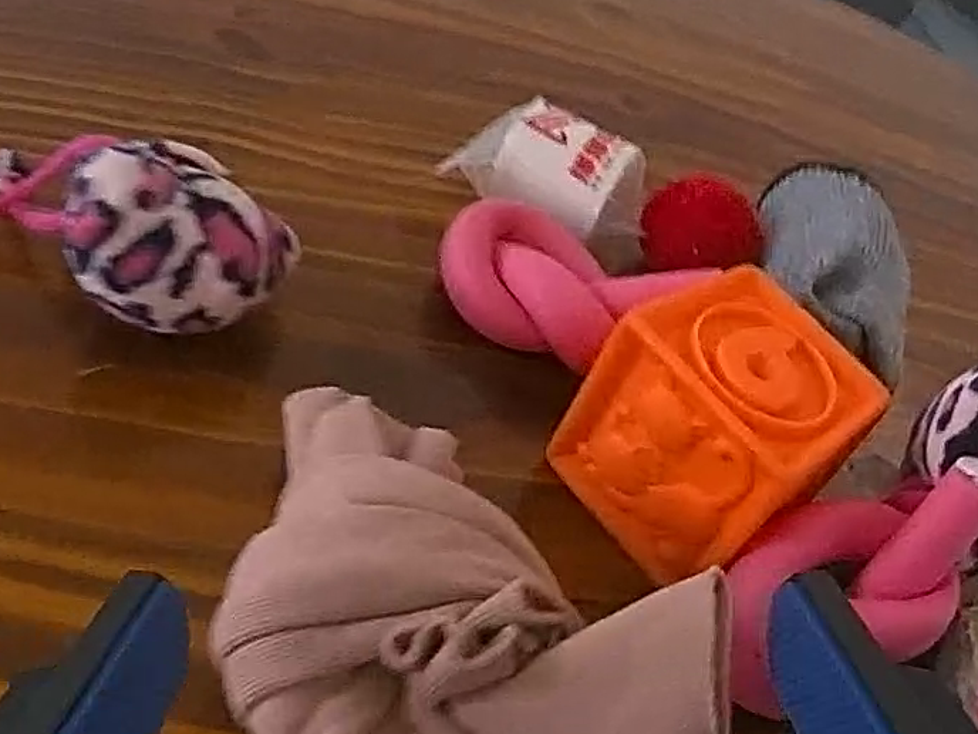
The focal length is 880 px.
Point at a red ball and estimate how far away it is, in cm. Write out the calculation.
Location: (701, 218)
Endpoints: (638, 223), (758, 219)
Size in pixels = √((758 − 638)² + (223 − 219)²) = 120 px
Physical size ≈ 3.8 cm
Distance from the camera = focal length × physical size ÷ size in pixels = 880 × 3.8 ÷ 120 = 27.9 cm
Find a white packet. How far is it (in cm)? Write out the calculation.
Location: (556, 162)
Endpoints: (481, 131), (637, 212)
Size in pixels = √((637 − 481)² + (212 − 131)²) = 176 px
Physical size ≈ 5.5 cm
Distance from the camera = focal length × physical size ÷ size in pixels = 880 × 5.5 ÷ 176 = 27.5 cm
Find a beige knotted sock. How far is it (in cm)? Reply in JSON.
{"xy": [375, 612], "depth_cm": 13.1}
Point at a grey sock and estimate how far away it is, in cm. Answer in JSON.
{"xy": [839, 256], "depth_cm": 23.2}
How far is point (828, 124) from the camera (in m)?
0.442
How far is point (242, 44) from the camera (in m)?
0.320
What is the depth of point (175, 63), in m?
0.299
